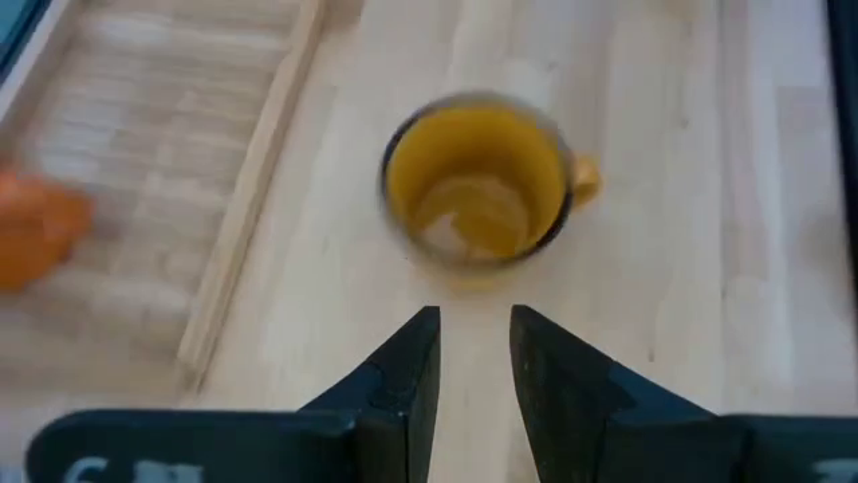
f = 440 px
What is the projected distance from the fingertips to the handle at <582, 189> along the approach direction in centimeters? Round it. 21cm
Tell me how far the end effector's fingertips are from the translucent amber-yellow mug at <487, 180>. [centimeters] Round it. 23cm
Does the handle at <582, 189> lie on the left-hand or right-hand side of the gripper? Right
